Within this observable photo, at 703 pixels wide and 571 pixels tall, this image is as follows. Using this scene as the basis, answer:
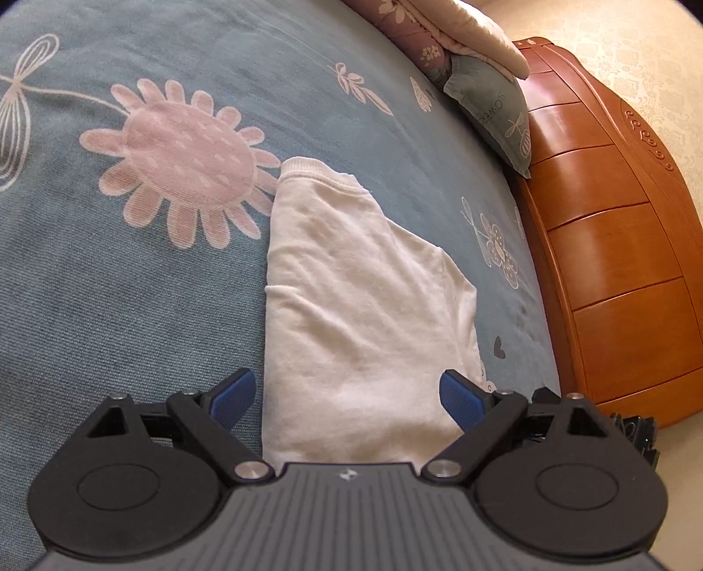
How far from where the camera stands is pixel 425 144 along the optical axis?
19.09 inches

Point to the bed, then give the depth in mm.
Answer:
[132, 308], 132 mm

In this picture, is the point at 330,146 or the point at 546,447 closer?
the point at 546,447

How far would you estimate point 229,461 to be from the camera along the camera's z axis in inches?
2.45

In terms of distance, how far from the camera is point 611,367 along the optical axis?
61.4 cm

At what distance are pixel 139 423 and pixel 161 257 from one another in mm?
107

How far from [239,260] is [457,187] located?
0.456 metres

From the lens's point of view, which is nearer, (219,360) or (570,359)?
(219,360)

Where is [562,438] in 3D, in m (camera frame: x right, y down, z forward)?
(0.053, 0.035, 0.062)

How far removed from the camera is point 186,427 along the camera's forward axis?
0.071 m

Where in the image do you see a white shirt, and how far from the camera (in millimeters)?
(365,299), 209 millimeters

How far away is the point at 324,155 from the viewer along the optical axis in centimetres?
28.3

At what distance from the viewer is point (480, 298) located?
1.413 feet

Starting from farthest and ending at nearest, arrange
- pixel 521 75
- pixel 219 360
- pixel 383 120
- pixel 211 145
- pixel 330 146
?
pixel 521 75 → pixel 383 120 → pixel 330 146 → pixel 211 145 → pixel 219 360

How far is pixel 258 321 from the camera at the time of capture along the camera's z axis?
18.1 centimetres

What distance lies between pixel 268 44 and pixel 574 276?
2.915 ft

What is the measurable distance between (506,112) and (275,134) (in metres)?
0.828

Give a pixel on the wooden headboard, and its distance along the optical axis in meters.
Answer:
[615,246], 0.685 meters

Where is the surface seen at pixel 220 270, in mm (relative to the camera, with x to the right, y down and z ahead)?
(-71, -14, 175)

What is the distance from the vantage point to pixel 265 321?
7.26 inches
